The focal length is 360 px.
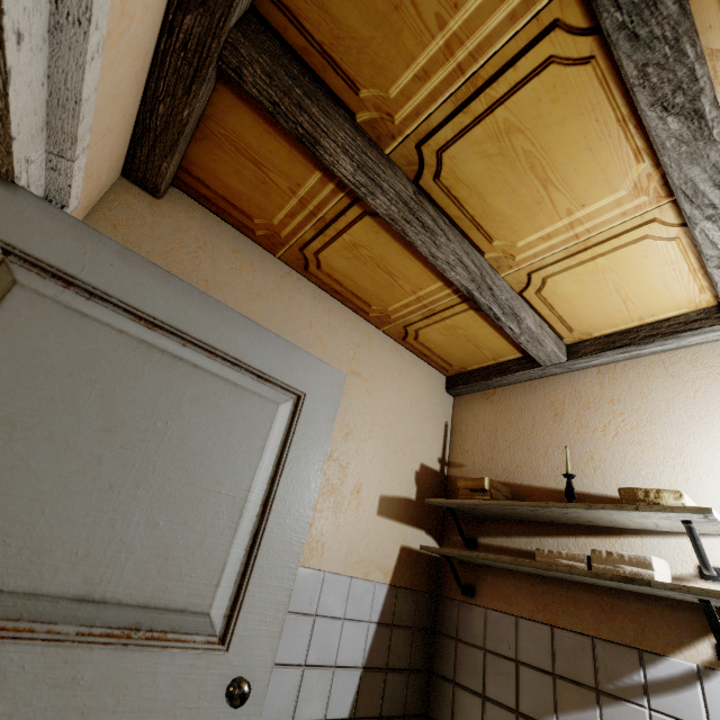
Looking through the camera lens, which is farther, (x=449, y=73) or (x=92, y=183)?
(x=92, y=183)

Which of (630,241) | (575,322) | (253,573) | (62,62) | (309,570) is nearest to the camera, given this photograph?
(62,62)

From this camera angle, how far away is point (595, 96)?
3.68 ft

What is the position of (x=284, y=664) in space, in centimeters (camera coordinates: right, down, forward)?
(-32, 130, 154)

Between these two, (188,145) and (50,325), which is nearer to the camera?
(50,325)

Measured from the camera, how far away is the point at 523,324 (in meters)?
1.95

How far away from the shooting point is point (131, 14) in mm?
888

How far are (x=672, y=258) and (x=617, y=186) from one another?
0.49 m

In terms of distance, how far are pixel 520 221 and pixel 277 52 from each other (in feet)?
3.61

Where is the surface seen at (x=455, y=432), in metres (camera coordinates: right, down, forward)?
(0.70, 0.54, 2.66)

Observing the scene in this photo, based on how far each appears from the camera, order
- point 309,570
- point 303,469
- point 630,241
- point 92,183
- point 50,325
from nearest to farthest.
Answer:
1. point 50,325
2. point 303,469
3. point 92,183
4. point 630,241
5. point 309,570

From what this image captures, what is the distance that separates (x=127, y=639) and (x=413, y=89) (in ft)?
5.59

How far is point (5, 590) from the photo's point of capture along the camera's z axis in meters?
0.67

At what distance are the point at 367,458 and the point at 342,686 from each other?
1.05 meters

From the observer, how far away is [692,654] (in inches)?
53.1

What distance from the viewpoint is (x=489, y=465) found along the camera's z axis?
2328 mm

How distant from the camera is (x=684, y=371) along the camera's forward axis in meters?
1.78

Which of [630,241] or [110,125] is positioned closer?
[110,125]

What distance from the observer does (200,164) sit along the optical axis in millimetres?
1628

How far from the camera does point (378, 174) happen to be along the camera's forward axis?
1.37m

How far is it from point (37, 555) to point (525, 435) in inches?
89.1

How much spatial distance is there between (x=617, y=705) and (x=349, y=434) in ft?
5.17

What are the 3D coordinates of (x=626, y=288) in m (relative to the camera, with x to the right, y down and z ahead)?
(1.29, -0.35, 1.74)
